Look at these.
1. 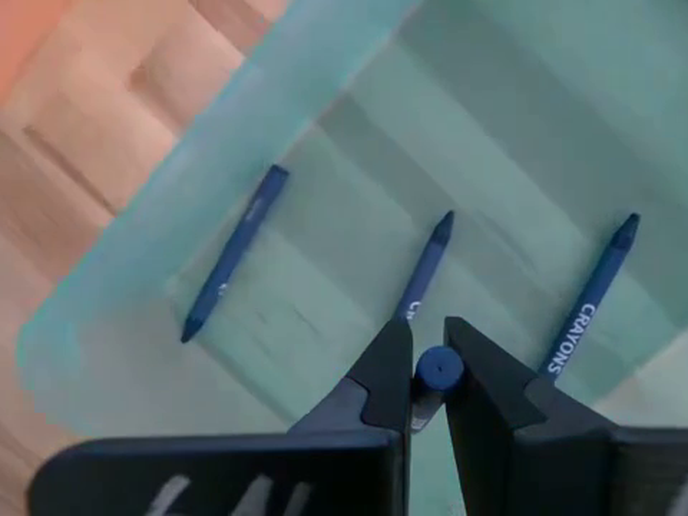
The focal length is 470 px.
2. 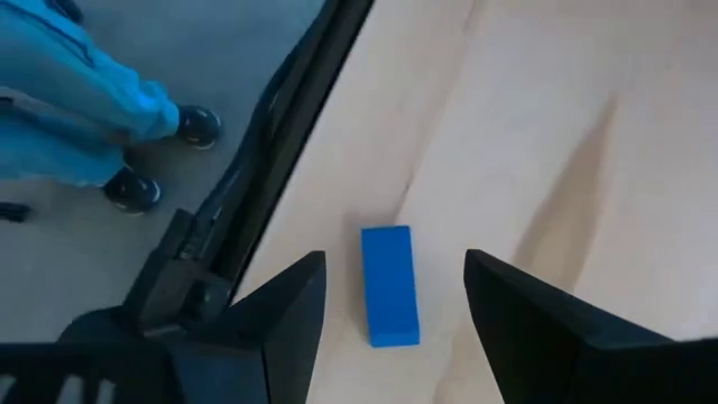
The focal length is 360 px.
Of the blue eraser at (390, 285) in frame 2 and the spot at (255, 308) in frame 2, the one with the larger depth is the blue eraser at (390, 285) in frame 2.
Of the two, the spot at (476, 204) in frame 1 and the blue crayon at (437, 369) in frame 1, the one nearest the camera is the blue crayon at (437, 369) in frame 1.
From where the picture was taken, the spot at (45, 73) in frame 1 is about 21 cm away.
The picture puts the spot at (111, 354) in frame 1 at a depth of 23 cm.
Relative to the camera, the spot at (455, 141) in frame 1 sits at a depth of 18 cm.
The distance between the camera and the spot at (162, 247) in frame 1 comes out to 21 cm.
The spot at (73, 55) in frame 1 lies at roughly 20 cm from the camera.
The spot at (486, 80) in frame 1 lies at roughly 17 cm from the camera.
